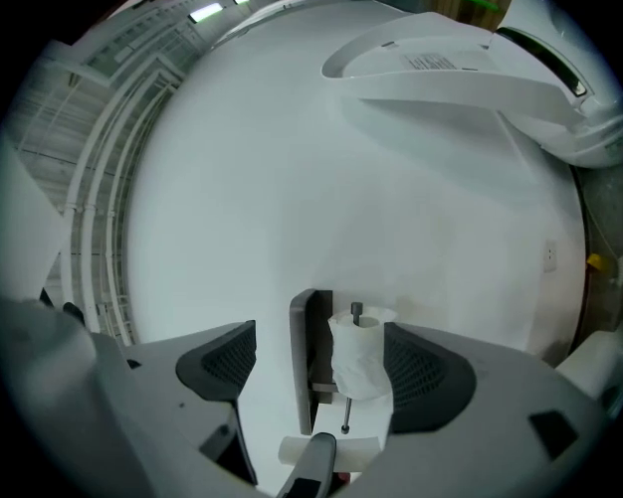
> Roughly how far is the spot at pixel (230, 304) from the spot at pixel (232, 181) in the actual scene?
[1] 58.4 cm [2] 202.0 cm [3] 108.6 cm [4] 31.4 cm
4
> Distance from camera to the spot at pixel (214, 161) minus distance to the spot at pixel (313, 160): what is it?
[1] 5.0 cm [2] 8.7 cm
2
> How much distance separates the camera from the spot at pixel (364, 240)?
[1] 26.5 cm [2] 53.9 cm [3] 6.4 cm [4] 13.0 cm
1
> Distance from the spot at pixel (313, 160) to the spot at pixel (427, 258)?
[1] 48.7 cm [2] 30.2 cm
2
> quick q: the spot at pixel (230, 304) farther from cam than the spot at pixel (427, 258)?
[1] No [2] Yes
2
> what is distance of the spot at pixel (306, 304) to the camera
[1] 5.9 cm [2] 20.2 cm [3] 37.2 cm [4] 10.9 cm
2
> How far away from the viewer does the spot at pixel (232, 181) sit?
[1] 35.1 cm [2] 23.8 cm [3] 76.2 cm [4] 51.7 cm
1
